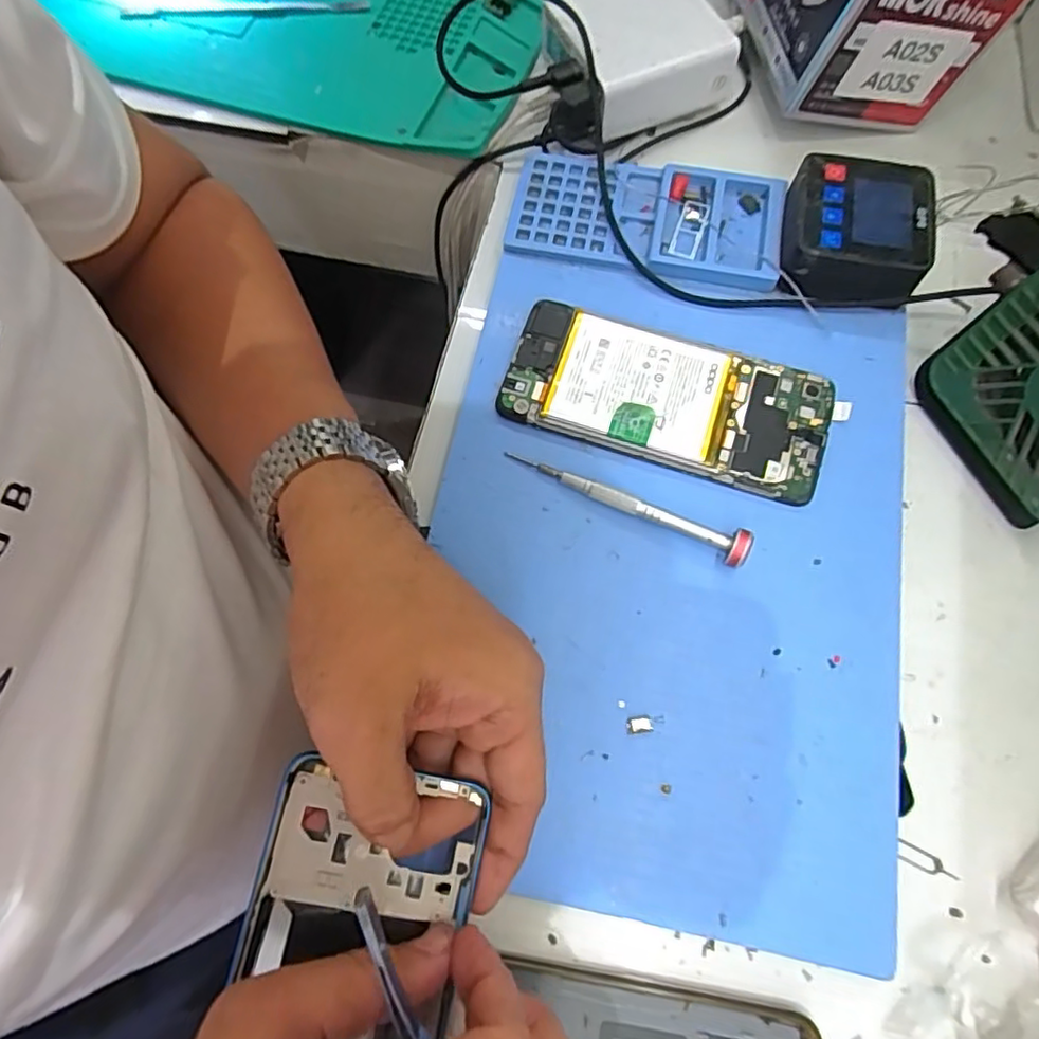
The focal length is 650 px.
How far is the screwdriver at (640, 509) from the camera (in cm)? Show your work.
Edges: (504, 456), (754, 538)
Real span parallel to the image plane: about 12.4 cm
Apparent span = sqrt((754 - 504)^2 + (538 - 456)^2) = 263 px
Depth = focal length * real span / apparent span = 650 * 12.4 / 263 = 30.6 cm
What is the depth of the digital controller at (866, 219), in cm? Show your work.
Edges: (781, 228), (936, 228)
Real span parallel to the image plane: about 8.2 cm
Apparent span = 936 - 781 = 155 px
Depth = focal length * real span / apparent span = 650 * 8.2 / 155 = 34.4 cm
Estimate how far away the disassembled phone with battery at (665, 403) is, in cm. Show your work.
Edges: (515, 349), (826, 445)
Real span parallel to the image plane: about 16.4 cm
Apparent span = sqrt((826 - 515)^2 + (445 - 349)^2) = 325 px
Depth = focal length * real span / apparent span = 650 * 16.4 / 325 = 32.8 cm
